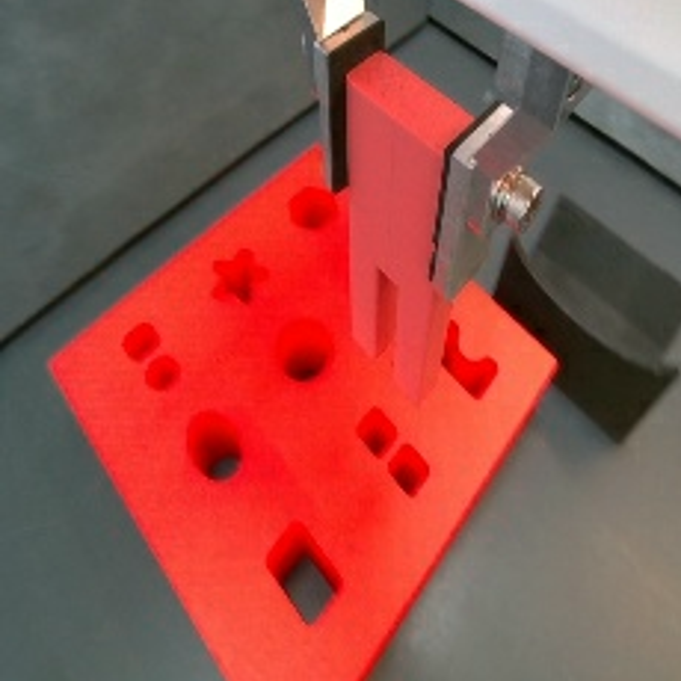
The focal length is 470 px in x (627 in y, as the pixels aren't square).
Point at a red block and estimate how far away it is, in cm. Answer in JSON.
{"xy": [241, 350], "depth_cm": 29.4}
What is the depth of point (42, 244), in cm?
35.1
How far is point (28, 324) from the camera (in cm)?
35.4
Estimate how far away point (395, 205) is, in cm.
13.6
